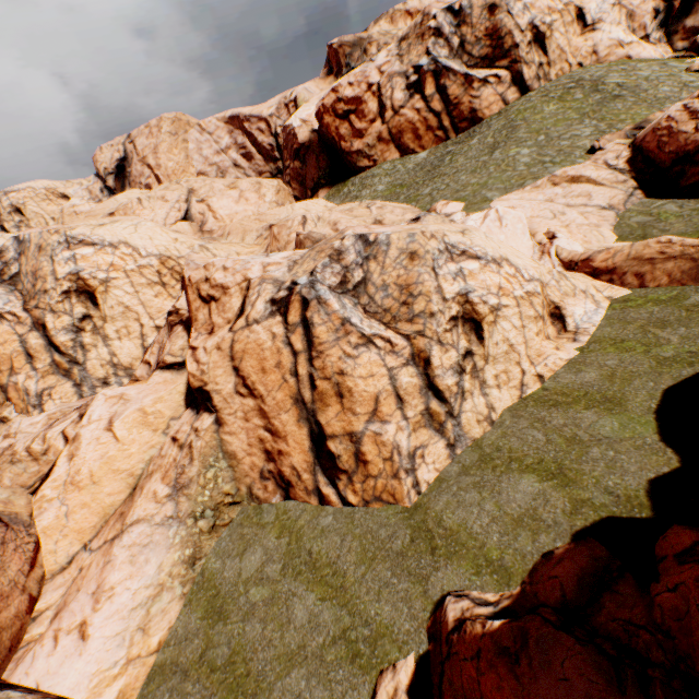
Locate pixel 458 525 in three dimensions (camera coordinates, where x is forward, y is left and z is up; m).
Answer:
(9.61, -2.99, -4.85)

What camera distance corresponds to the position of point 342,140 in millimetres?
49031

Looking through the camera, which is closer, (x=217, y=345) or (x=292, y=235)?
(x=217, y=345)

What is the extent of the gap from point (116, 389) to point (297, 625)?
1372 centimetres

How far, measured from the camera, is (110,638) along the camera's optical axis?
1021 centimetres

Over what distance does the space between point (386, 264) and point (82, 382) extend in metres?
23.7

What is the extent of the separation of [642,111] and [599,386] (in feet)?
109

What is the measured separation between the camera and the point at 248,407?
13.5 m

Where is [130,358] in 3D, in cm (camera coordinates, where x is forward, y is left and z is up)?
(2553, 1600, -68)

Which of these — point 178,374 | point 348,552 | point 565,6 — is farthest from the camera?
point 565,6

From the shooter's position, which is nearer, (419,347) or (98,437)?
(419,347)

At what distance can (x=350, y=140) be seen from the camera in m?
48.5

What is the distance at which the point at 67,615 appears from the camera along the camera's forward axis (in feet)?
35.9

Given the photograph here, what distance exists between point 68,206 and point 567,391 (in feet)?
340

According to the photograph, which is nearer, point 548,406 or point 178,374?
point 548,406

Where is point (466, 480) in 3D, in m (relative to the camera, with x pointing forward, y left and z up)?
(10.69, -3.59, -3.99)

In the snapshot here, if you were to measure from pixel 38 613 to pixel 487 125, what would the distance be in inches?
2041

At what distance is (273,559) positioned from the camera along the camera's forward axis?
1147 centimetres

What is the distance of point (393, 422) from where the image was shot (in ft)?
37.0

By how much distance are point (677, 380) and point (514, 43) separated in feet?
155

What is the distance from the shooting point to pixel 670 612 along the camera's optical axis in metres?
6.11

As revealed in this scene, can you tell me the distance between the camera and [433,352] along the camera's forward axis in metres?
11.4

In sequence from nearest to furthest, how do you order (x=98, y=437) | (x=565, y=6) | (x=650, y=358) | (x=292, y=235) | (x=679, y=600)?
(x=679, y=600), (x=650, y=358), (x=98, y=437), (x=292, y=235), (x=565, y=6)
